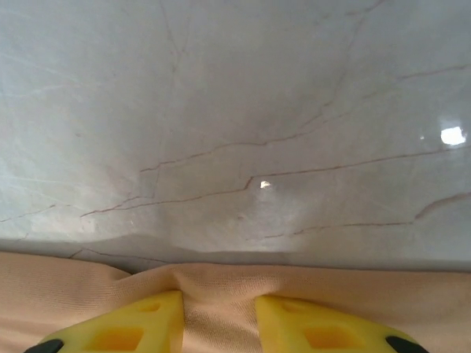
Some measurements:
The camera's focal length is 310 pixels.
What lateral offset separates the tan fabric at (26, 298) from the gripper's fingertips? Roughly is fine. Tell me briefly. 66 millimetres left or so.
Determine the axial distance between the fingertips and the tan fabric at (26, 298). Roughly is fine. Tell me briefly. 8 millimetres more.
